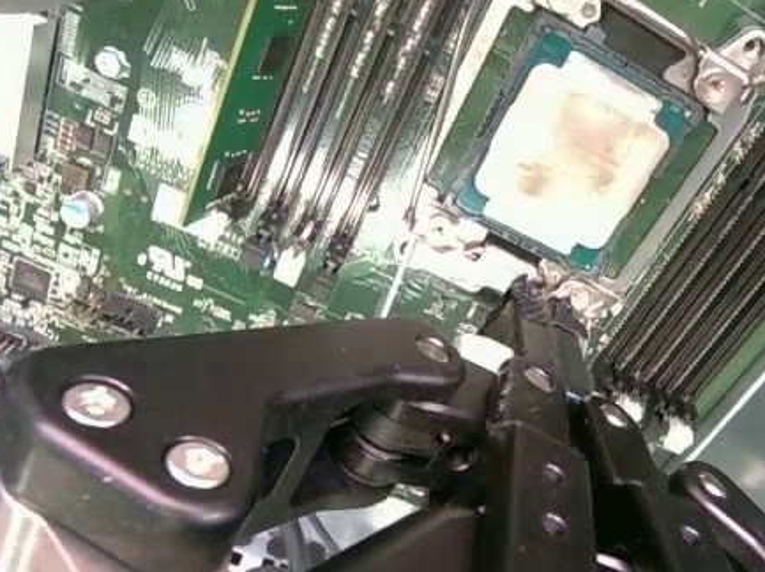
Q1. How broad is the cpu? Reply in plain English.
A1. Approximately 4.3 centimeters.

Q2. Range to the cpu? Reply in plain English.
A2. It's 18.8 centimeters away.

